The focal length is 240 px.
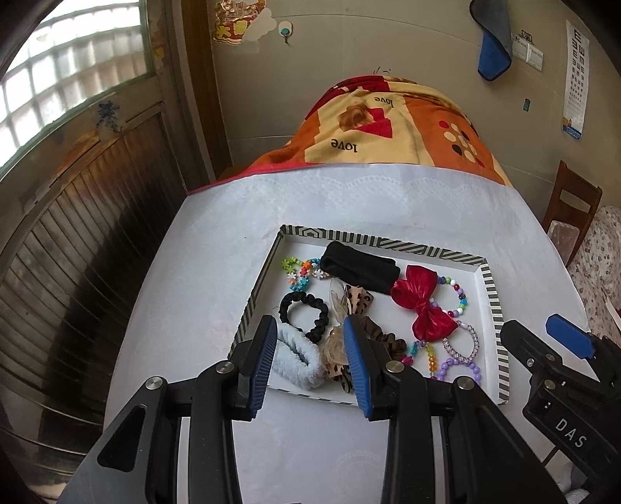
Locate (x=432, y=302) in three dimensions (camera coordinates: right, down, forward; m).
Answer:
(0.168, 0.068, 0.295)

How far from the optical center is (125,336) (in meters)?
0.263

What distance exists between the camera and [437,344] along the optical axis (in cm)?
25.9

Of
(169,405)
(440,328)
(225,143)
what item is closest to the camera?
(169,405)

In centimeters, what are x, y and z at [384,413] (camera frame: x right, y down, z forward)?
(2.4, 5.2, 6.2)

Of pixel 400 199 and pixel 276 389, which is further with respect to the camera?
pixel 400 199

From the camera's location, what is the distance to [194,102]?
514mm

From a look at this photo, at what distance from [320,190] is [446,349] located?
12.49 inches

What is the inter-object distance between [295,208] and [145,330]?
1.011 ft

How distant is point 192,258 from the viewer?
0.362m

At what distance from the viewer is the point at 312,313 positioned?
298mm

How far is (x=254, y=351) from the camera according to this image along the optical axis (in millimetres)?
86

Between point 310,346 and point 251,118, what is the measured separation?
700 millimetres

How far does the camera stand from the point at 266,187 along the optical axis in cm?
41.4

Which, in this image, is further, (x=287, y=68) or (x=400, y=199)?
(x=287, y=68)

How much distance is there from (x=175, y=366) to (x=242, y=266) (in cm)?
17.7

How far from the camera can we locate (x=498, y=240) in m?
0.369

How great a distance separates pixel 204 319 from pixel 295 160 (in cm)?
32.2

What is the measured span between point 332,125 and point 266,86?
28.6 centimetres

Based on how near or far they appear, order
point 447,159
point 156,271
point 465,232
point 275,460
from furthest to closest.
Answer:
1. point 447,159
2. point 465,232
3. point 156,271
4. point 275,460

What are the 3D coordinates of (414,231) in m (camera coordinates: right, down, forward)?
(0.174, -0.034, 0.374)

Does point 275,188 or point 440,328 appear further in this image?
point 275,188

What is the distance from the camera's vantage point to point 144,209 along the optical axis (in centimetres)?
44.0
